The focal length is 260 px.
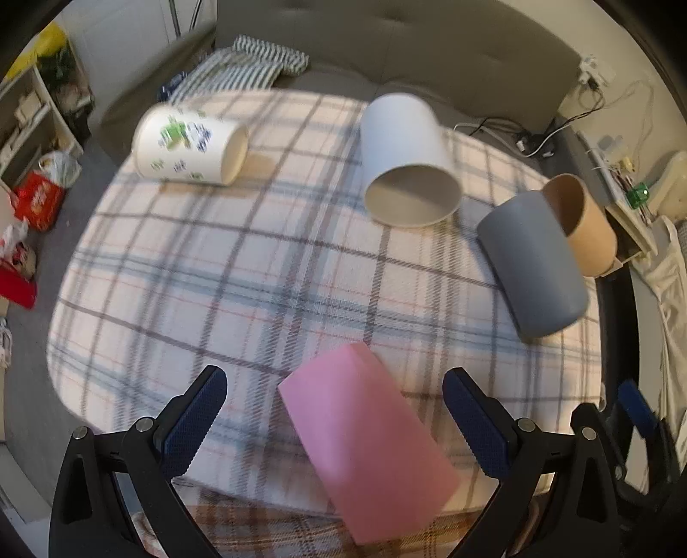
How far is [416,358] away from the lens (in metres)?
0.170

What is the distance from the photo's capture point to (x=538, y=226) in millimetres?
144

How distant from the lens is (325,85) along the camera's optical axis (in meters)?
0.575

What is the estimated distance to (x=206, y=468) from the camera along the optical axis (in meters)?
0.131

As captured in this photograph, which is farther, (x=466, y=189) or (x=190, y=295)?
(x=466, y=189)

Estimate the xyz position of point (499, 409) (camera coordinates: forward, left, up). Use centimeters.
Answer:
(7.2, -5.7, -4.0)

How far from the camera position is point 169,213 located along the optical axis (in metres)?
0.185

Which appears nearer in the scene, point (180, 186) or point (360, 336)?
point (360, 336)

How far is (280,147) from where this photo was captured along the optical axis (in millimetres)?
217

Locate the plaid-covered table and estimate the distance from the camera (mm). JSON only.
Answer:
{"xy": [172, 265], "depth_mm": 172}

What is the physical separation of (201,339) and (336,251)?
0.113 metres

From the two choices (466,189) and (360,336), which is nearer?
(360,336)

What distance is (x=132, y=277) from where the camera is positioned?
0.541ft

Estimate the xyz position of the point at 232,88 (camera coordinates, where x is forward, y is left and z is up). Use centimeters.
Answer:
(47.0, 25.2, 50.9)

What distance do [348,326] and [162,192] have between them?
0.202 meters

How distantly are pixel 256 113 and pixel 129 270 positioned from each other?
207 mm

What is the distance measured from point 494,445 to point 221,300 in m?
0.172

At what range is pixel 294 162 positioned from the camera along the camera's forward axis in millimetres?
212

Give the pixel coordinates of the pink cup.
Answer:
(365,455)
